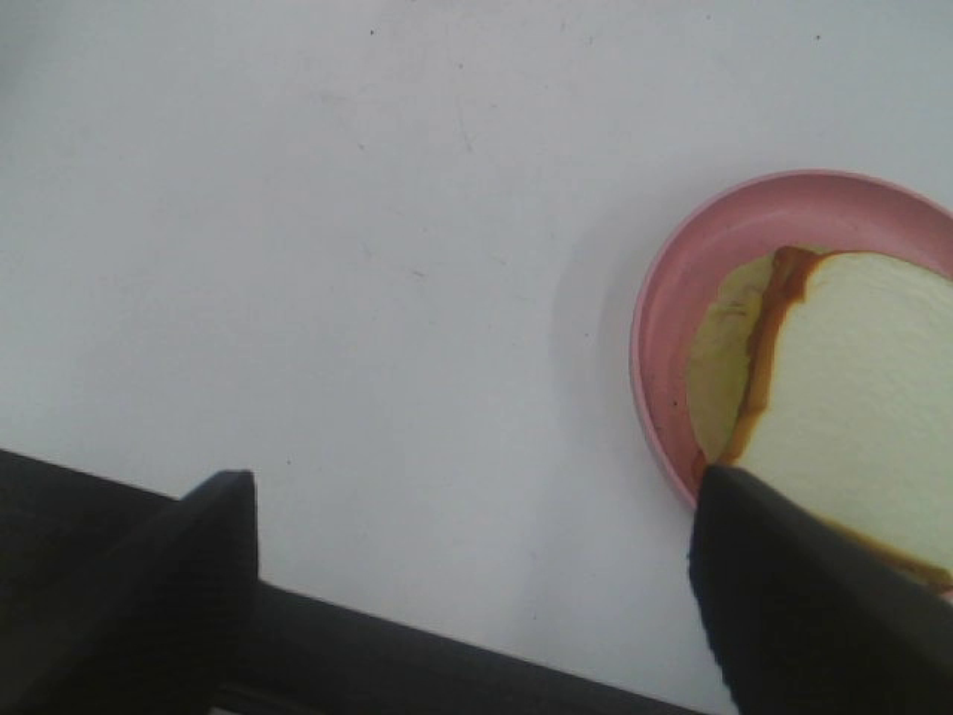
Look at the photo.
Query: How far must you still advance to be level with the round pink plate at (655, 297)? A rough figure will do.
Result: 25 cm
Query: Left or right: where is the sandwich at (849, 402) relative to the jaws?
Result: right
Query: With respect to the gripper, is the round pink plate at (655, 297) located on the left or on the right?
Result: right
